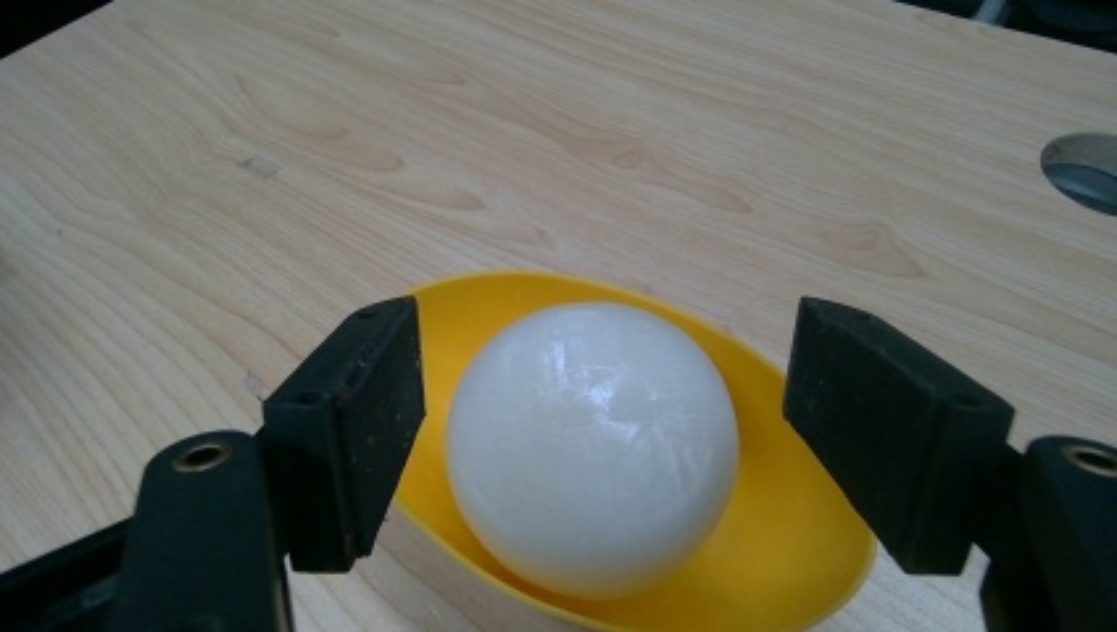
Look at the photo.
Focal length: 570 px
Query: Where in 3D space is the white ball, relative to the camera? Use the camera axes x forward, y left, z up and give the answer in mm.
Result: [117, -7, -27]
